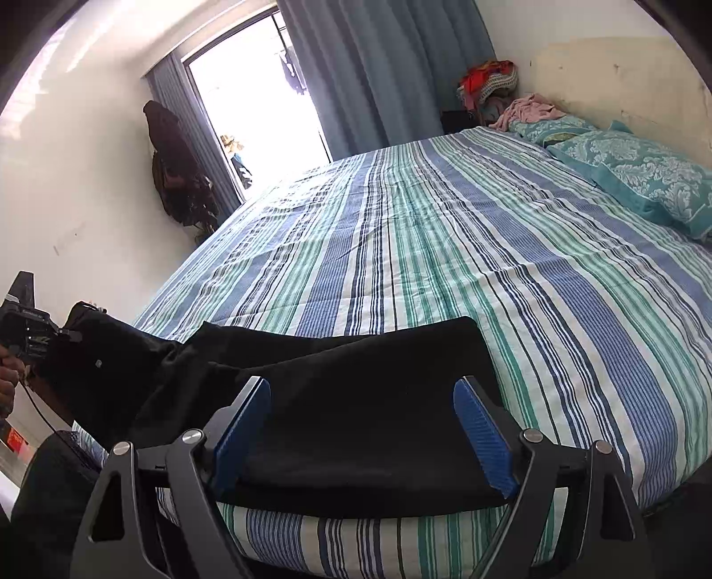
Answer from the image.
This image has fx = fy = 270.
- which nearer the point at (x=274, y=294) or the point at (x=396, y=345): the point at (x=396, y=345)
- the point at (x=431, y=476) depth estimate: 154 mm
- the point at (x=131, y=276) camera distance: 1632 mm
- the point at (x=164, y=172) distance to camera: 1761 mm
- the point at (x=553, y=389) camera distance: 180 mm
- the point at (x=438, y=314) distance to camera: 297 mm
